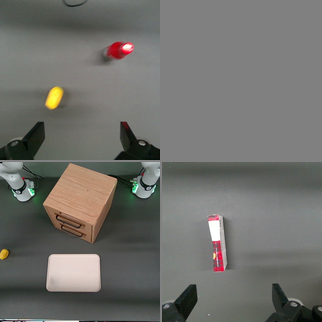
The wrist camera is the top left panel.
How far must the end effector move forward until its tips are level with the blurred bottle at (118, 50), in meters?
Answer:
0.183
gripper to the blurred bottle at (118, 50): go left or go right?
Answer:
right
